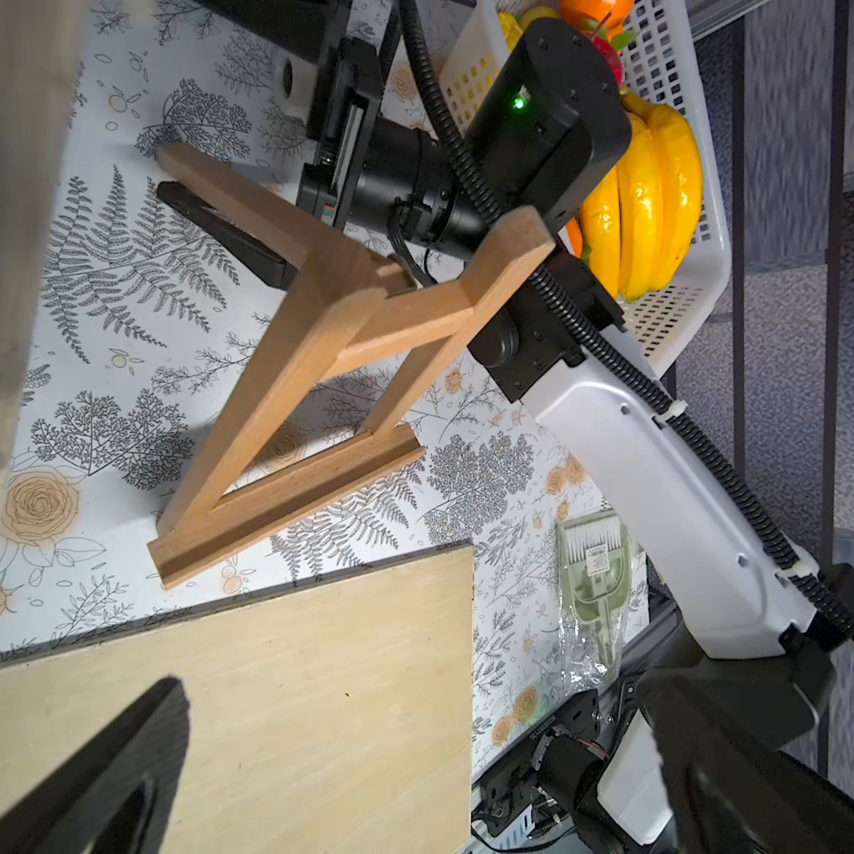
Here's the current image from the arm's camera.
> How far forward is the plywood board seen at [326, 677], measured from the fingertips along where the gripper points? Give it in mm. Reply in plain English.
Projected onto the approach axis, the distance from the fingertips to the plywood board seen at [326, 677] comes to 199mm.
> How far left or right should I steer the arm to line up with the plywood board seen at [326, 677]? Give it in mm. Reply in plain English.
With respect to the gripper tips, the lateral displacement of the plywood board seen at [326, 677] is 73mm left.
